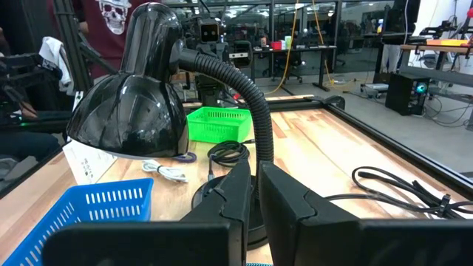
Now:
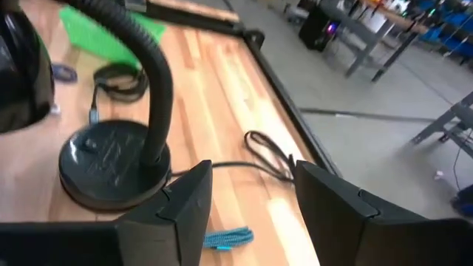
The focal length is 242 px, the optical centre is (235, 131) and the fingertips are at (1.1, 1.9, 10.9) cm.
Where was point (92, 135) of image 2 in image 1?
[210, 185]
